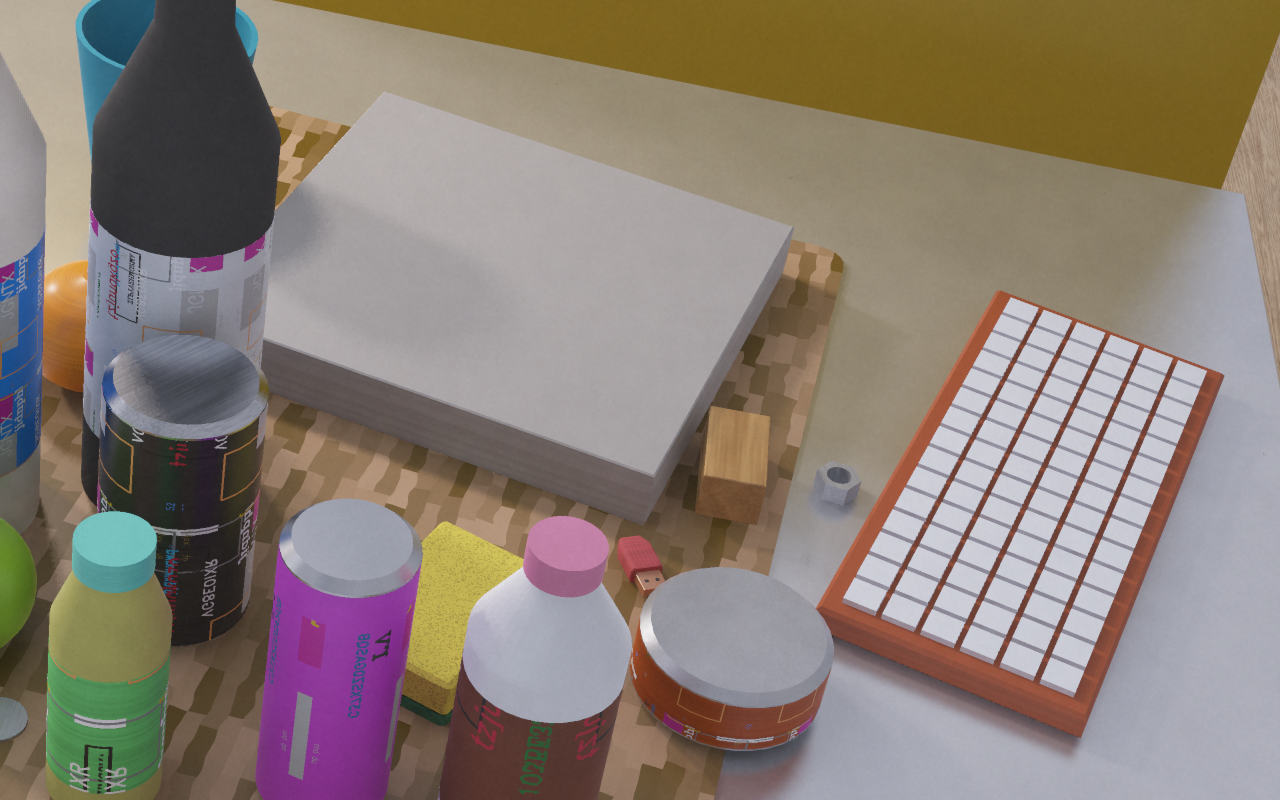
Give me the range from the camera to the keyboard at (1025, 512). Report lengths in centimeters. Round it. Just the number.
117
Estimate the real-world distance between the keyboard at (1025, 512) and the can at (731, 658). Report lengths in centimeters. Round it. Just the number.
21
Between the USB stick at (640, 563) and the box at (511, 302), what's the distance? Report lengths in centimeters. Round it. Just the number.
17
Tell me the distance from the viewpoint to the USB stick at (640, 563). Report lengths in centimeters. Round it. Just the number.
110
